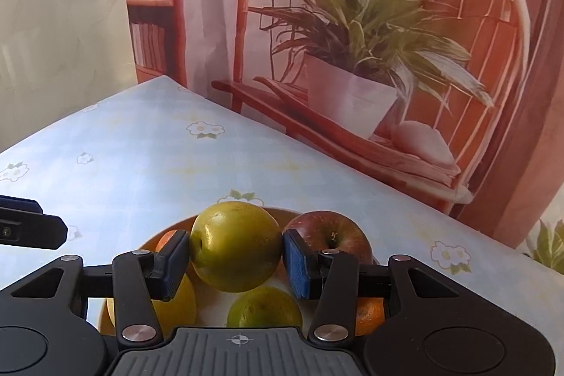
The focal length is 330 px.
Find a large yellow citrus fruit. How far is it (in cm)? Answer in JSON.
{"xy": [235, 237], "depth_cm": 12.2}
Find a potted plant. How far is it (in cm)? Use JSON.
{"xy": [373, 43], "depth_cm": 34.5}
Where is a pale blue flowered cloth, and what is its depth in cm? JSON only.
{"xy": [137, 161], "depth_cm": 34.2}
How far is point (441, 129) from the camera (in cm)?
33.3
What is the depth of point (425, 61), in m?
0.308
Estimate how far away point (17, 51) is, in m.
0.760
